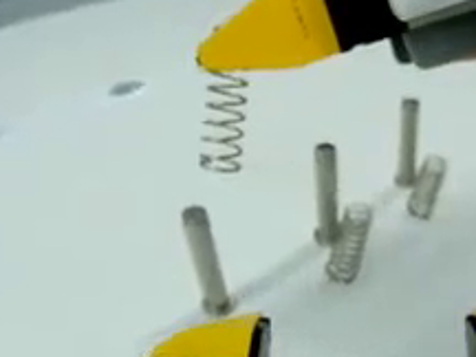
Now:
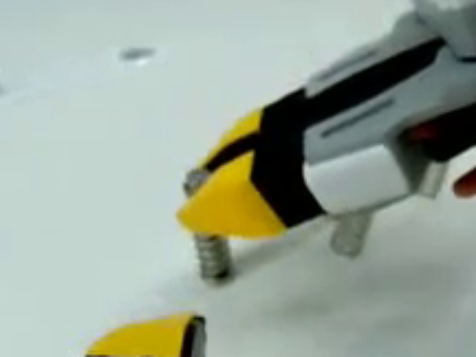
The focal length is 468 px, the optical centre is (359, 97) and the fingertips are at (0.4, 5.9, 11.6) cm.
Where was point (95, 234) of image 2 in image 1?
[100, 272]
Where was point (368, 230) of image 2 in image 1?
[363, 252]
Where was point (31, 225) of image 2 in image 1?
[36, 266]
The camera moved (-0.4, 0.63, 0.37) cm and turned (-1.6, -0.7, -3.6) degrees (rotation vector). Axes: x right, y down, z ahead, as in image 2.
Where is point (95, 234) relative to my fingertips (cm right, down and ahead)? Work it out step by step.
In image 1: (100, 272)
Lens distortion: too large to triangulate
Depth ≈ 21.7 cm
Right of the camera ≈ -14.3 cm
Down from the camera ≈ 7.4 cm
From the fingertips = (right, down, depth) − fingertips = (-14.3, 7.4, 21.7) − (0.4, 5.9, 11.6) = (-14.7, 1.5, 10.1) cm
Between the fingers? no
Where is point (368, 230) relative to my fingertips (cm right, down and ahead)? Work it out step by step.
In image 1: (363, 252)
Lens distortion: small
Without the rotation = (363, 252) rotated by (1.6, 0.7, 3.6) degrees = (359, 238)
Parallax in x = 359 − 368 = -9 px, too small to triangulate
Depth ≈ 24.3 cm
Right of the camera ≈ 0.5 cm
Down from the camera ≈ 7.1 cm
From the fingertips = (right, down, depth) − fingertips = (0.5, 7.1, 24.3) − (0.4, 5.9, 11.6) = (0.1, 1.2, 12.7) cm
Between the fingers? no
